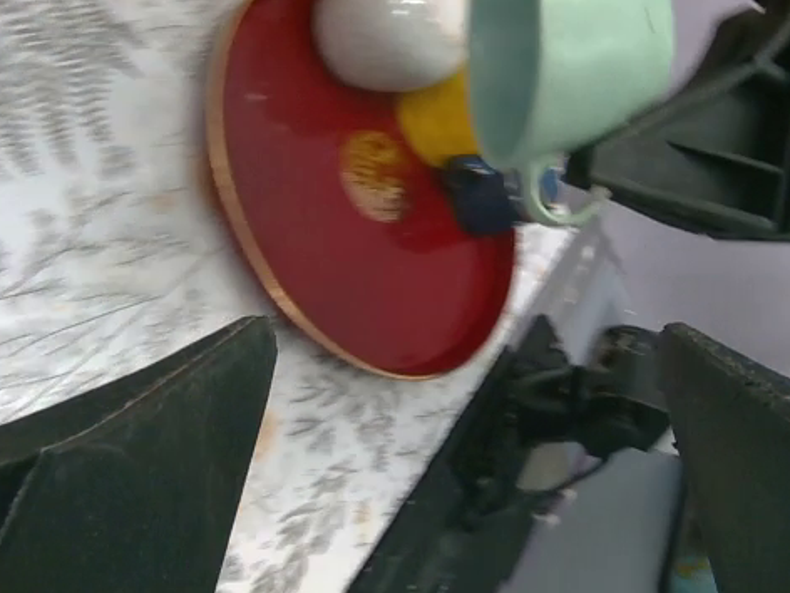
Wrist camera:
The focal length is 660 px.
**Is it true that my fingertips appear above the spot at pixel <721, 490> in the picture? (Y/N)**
Y.

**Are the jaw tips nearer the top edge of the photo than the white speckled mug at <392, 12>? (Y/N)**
N.

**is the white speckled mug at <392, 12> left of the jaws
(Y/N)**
Y.

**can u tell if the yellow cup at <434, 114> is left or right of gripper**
Left.

